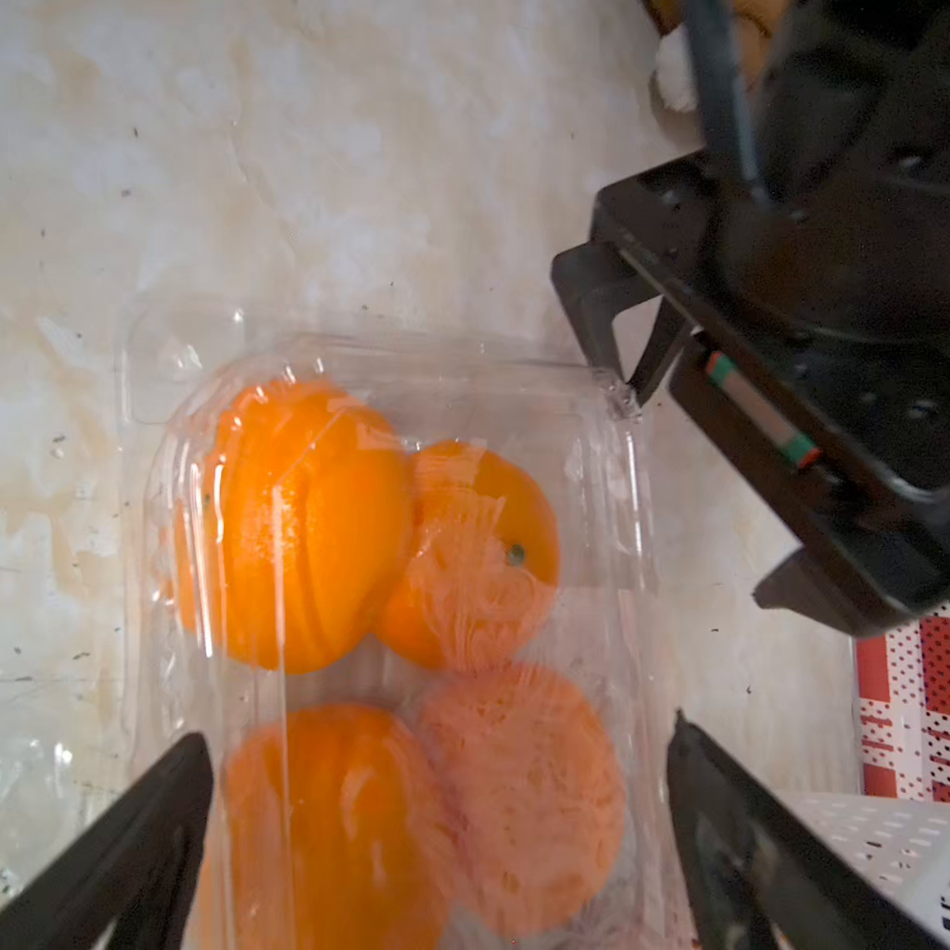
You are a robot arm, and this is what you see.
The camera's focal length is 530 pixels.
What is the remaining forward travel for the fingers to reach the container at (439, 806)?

35 mm along the approach axis.

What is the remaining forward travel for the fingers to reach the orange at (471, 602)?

71 mm along the approach axis.

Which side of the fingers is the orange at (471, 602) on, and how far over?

It's 12 mm right.

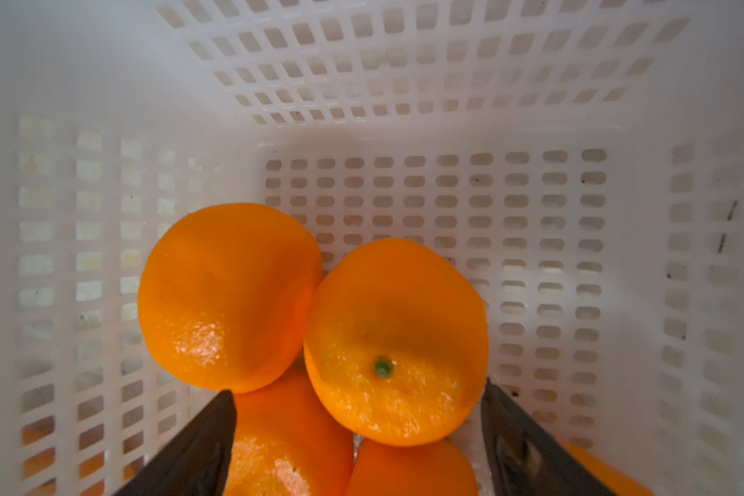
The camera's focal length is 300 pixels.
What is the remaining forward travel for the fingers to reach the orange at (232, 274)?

28 mm along the approach axis.

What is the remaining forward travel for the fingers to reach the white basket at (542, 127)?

87 mm along the approach axis.

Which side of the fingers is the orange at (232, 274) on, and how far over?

It's 45 mm left.

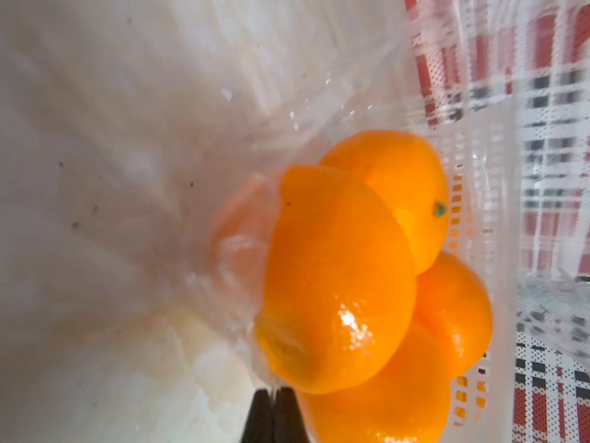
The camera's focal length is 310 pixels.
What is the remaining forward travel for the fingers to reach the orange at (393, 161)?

77 mm along the approach axis.

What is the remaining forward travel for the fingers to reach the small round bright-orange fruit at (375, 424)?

17 mm along the approach axis.

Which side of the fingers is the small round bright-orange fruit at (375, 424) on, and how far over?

It's 42 mm right.

